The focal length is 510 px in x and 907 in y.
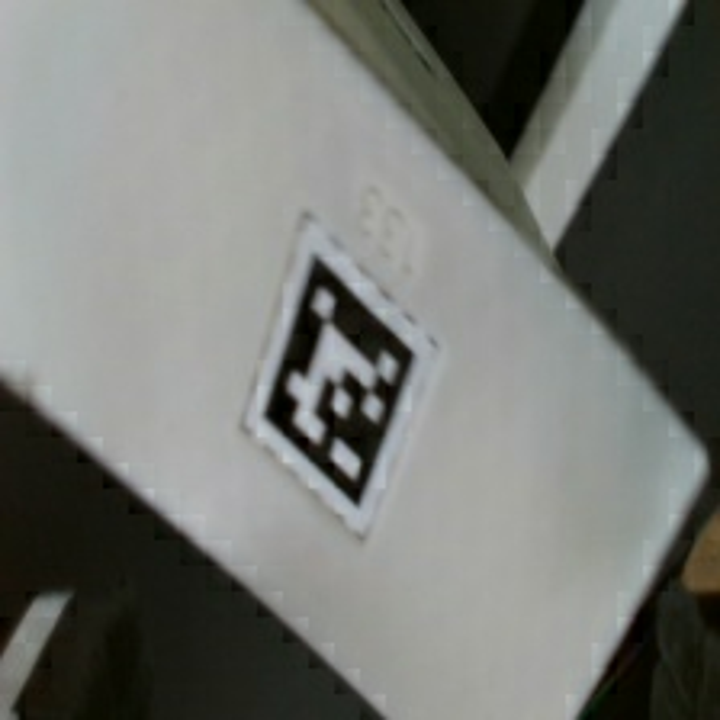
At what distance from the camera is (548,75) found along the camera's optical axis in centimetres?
23.6

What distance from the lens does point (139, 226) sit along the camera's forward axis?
8.2 centimetres

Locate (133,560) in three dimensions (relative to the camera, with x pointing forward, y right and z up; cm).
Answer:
(30.8, -14.0, -7.0)

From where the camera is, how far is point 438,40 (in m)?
0.233

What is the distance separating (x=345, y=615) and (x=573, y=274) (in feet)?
0.656

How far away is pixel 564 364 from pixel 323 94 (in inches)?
1.86

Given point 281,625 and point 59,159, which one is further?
point 281,625

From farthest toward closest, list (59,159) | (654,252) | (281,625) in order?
(281,625) → (654,252) → (59,159)

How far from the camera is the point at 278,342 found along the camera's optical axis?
0.086 meters

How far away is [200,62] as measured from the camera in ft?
0.251

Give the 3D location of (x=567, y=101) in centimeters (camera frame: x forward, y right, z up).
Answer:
(21.0, 8.3, 5.9)

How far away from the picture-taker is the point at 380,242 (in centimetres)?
8.2

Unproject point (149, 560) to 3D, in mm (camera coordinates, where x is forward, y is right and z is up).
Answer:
(308, -130, -70)

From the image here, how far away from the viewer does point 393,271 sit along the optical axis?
0.273 feet

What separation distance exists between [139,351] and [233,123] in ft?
0.093

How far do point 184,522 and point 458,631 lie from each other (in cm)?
5.3

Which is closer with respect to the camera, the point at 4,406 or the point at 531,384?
the point at 531,384

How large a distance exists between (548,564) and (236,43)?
0.244 ft

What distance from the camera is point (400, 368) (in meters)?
0.087

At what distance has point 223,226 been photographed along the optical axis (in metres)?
0.082

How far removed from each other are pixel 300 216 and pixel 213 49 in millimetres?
19

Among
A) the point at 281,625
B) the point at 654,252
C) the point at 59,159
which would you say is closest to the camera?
the point at 59,159

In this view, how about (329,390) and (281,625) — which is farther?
(281,625)
